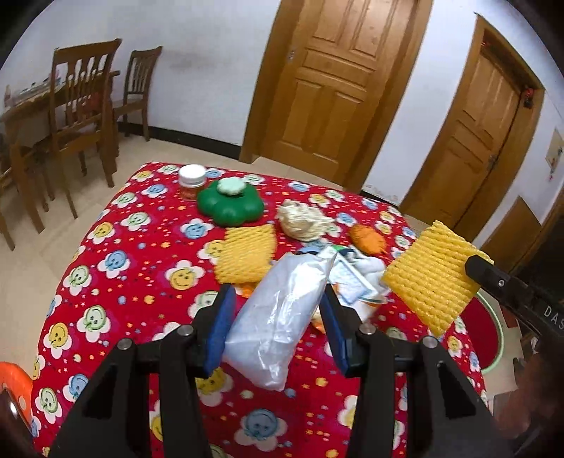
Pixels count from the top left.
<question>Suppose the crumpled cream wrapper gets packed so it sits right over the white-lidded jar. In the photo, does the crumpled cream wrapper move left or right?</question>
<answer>left</answer>
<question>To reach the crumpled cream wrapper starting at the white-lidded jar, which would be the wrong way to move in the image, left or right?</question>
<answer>left</answer>
